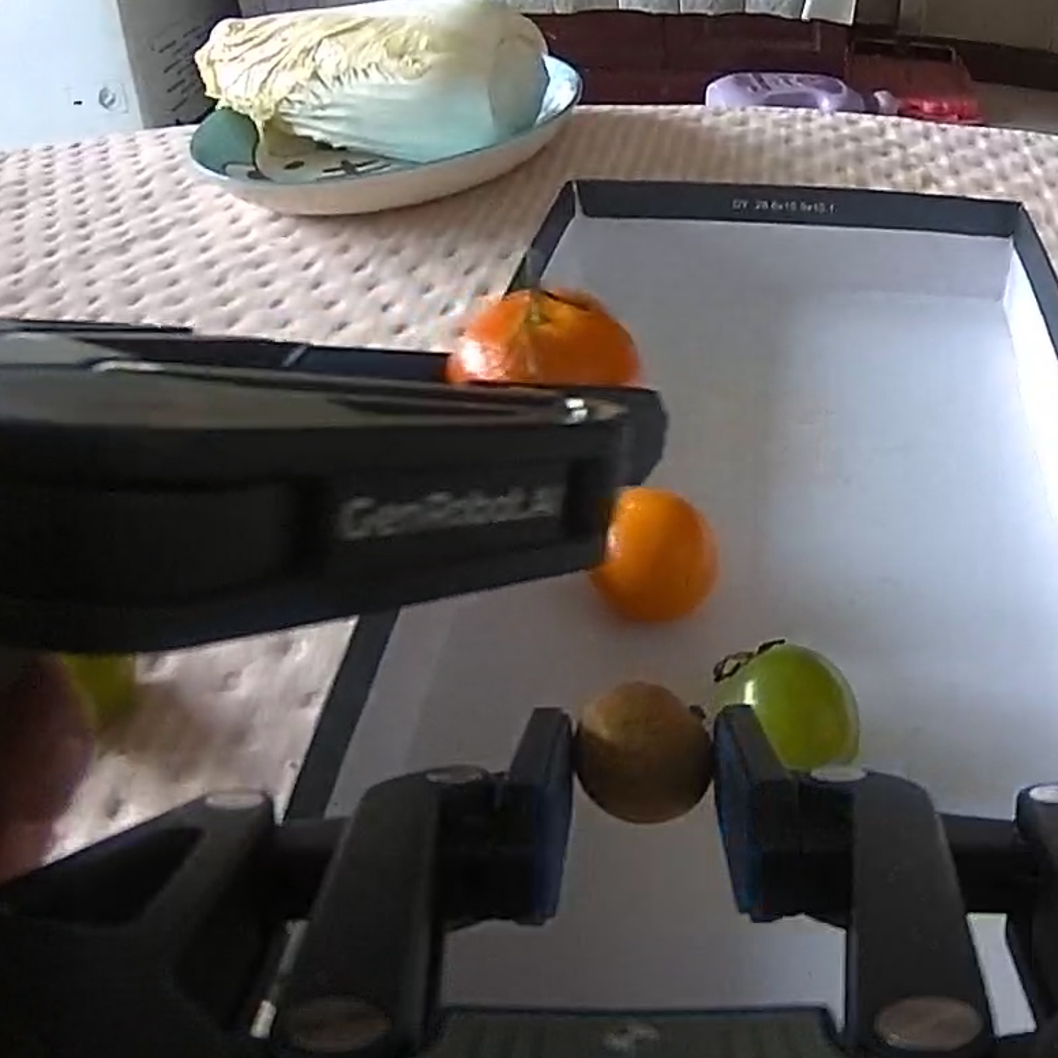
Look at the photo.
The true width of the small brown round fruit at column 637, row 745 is 2 centimetres.
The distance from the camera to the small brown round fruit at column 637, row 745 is 13 centimetres.
